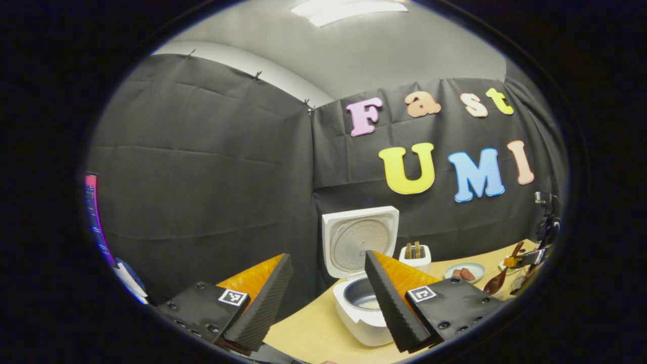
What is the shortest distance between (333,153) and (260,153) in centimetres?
55.8

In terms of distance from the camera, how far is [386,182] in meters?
0.949

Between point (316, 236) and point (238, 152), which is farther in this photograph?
point (316, 236)

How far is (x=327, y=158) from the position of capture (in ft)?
4.078

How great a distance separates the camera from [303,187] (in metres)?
1.172

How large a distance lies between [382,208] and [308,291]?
1.034m

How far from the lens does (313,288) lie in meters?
1.027

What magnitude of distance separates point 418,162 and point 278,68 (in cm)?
277.7

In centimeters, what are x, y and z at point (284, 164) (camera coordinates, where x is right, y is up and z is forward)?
(-27.2, 14.7, 105.6)

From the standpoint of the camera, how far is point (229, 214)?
67.4cm

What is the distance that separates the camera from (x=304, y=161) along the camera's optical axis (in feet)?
4.020

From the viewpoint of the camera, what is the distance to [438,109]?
0.764 metres

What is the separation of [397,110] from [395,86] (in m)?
0.293

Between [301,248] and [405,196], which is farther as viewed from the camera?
[301,248]

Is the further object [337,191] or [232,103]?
[337,191]

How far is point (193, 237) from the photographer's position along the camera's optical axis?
482 mm

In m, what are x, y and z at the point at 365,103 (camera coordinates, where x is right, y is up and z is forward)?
(0.323, 0.714, 1.098)
